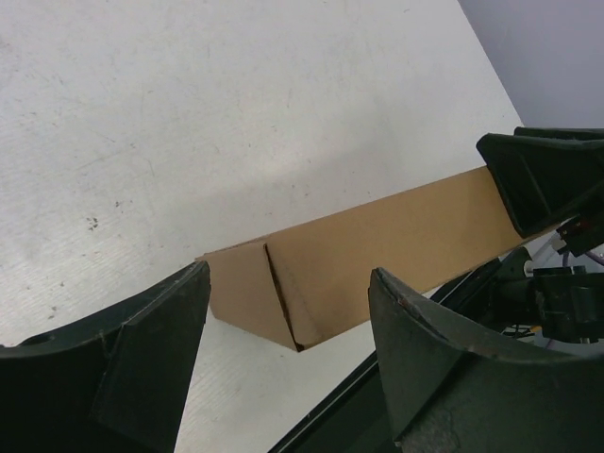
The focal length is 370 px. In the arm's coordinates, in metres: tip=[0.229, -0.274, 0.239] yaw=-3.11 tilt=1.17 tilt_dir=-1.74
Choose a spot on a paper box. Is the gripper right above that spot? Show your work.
Paper box: at (377, 250)
Spot straight below the gripper: (191, 298)
Offset right in the image ≈ 0.065 m
Offset up in the image ≈ 0.020 m
Image right, in the arm's axes = (cos(yaw), sin(yaw)) = (cos(-3.11), sin(-3.11)) = (-1.000, -0.032)
Image up, in the arm's axes = (-sin(yaw), cos(yaw)) = (0.032, -1.000)
Move = offset right × image right + offset up × image up = 0.065 × (-1.000, -0.032) + 0.020 × (0.032, -1.000) = (-0.064, -0.022) m
New position = tip + move = (0.229, -0.274) + (-0.064, -0.022) = (0.165, -0.296) m
Distance to move = √((-0.064)² + (-0.022)²) = 0.068 m
Lined up (within 0.02 m)? 0.068 ≥ 0.02, so no
